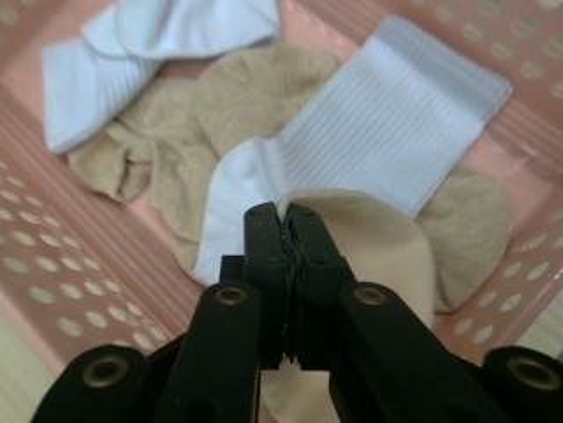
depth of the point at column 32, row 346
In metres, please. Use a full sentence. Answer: From the viewpoint of this photo, the point at column 32, row 346 is 0.107 metres away.
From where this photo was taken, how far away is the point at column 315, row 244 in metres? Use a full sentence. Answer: As far as I can tell, the point at column 315, row 244 is 0.087 metres from the camera.
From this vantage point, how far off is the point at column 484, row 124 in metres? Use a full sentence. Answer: In this image, the depth of the point at column 484, row 124 is roughly 0.184 metres.
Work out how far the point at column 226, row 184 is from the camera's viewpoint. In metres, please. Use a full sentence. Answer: The distance from the camera to the point at column 226, row 184 comes out to 0.167 metres.
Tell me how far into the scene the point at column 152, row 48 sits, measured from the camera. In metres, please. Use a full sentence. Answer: In camera coordinates, the point at column 152, row 48 has a depth of 0.182 metres.
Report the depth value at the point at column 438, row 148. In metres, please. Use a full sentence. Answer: The range from the camera to the point at column 438, row 148 is 0.179 metres.
